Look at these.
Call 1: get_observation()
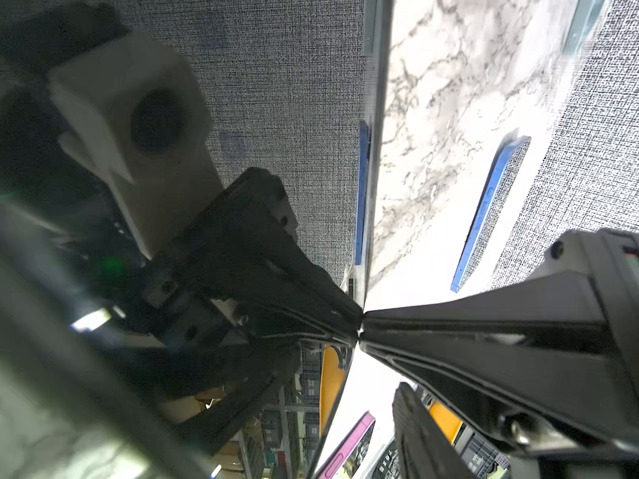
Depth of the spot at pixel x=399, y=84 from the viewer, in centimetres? 8.7
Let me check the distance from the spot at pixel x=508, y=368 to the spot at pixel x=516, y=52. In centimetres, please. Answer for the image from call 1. 17.1
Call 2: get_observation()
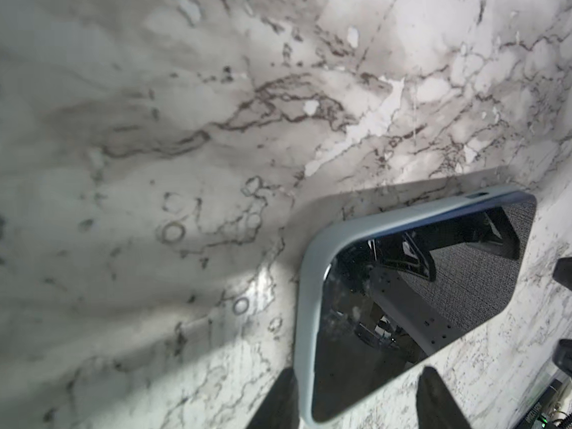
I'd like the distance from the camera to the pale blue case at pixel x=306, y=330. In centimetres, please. 11.4
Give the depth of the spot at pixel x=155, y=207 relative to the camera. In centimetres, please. 8.5
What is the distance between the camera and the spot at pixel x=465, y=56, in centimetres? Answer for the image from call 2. 12.4
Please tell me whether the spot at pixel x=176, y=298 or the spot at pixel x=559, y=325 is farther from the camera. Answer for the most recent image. spot at pixel x=559, y=325
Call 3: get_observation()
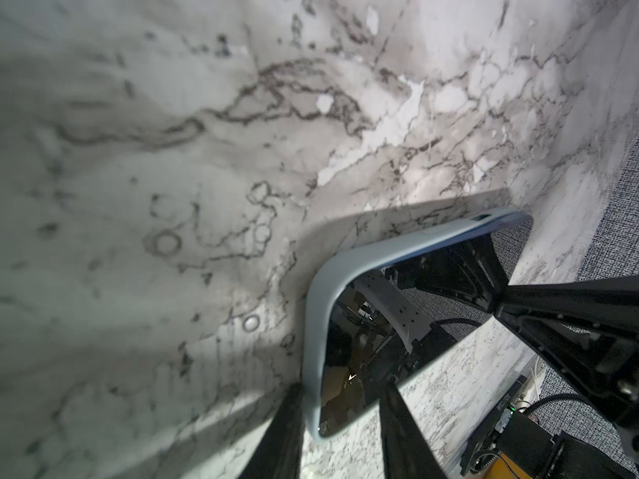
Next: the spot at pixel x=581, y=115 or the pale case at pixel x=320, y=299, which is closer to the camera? pale case at pixel x=320, y=299
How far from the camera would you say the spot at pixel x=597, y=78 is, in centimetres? 18.5
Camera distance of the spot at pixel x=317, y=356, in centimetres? 8.4
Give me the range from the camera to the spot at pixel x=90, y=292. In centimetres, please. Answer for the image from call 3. 5.4
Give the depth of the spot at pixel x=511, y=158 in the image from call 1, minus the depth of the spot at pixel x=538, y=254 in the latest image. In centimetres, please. -3.3
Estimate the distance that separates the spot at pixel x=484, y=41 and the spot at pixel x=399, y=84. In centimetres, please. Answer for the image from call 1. 7.2
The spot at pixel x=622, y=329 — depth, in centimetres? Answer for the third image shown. 11.9
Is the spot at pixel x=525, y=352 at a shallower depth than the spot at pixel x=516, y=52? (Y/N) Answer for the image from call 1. Y
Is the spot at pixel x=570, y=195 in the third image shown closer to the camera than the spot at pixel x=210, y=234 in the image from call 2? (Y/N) N
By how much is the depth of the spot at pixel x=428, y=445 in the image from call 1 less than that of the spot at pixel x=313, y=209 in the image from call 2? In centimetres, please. 4.4
